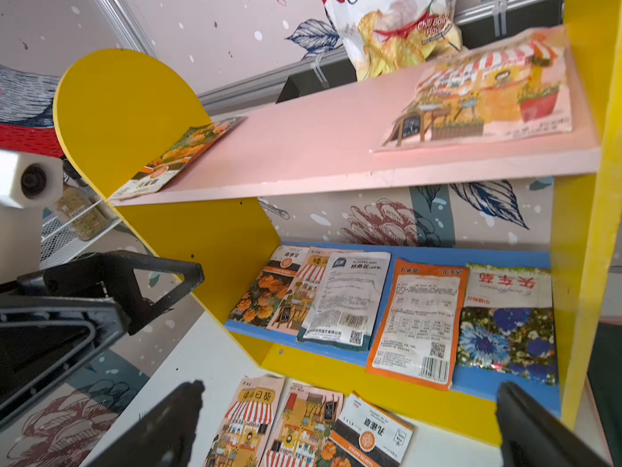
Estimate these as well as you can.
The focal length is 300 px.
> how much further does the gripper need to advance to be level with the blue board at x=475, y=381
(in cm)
16.0 centimeters
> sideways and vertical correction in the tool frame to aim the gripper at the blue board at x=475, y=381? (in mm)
140 millimeters right, 199 millimeters down
